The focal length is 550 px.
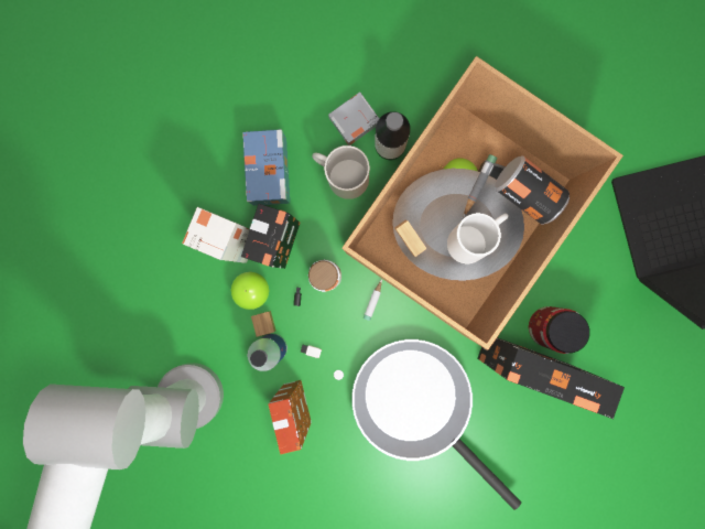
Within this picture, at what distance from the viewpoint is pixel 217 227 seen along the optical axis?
95.0 centimetres

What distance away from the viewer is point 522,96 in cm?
94.3

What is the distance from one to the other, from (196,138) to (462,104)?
0.56 metres

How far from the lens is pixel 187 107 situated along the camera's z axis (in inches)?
45.99

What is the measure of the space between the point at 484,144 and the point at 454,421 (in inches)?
22.70

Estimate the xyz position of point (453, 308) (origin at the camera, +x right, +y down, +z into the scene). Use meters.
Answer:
(0.210, 0.091, 1.140)

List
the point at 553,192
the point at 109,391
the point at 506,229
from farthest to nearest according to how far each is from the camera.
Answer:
the point at 506,229 > the point at 553,192 > the point at 109,391

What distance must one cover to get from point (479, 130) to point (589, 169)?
0.778 feet

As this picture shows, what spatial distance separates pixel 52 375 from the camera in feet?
3.81

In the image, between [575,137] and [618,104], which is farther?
[618,104]

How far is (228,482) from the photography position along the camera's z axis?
3.759 ft

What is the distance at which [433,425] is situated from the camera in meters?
1.13

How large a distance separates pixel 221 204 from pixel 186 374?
0.36 m

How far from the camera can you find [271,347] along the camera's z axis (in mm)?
1029

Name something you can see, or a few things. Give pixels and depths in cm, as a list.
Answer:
- bottle (391, 135): 100.6 cm
- box (266, 168): 109.1 cm
- marker (480, 182): 100.8 cm
- mug (346, 171): 115.2 cm

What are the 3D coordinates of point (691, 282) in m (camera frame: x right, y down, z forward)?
(0.660, 0.035, 1.066)

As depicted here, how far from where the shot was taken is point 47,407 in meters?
0.68

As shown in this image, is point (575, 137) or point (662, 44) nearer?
point (575, 137)
